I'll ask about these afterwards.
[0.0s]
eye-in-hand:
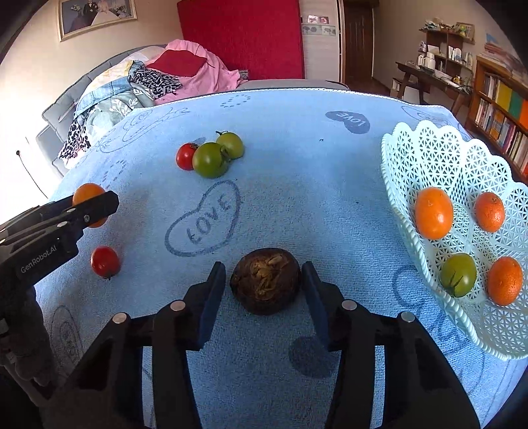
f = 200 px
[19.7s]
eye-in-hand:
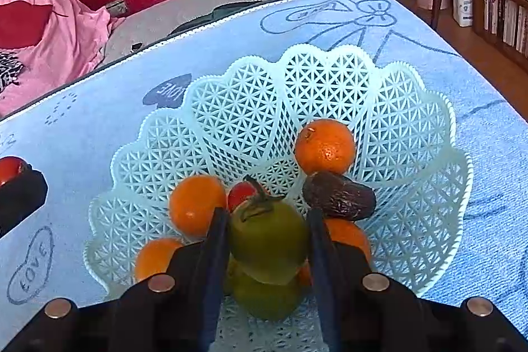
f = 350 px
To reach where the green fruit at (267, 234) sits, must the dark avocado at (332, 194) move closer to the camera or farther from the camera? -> closer
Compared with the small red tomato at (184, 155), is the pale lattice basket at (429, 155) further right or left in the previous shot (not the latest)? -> right
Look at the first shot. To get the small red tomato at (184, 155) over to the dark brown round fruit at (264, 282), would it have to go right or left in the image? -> right
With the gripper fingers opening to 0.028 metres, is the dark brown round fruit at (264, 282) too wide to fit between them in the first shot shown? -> yes
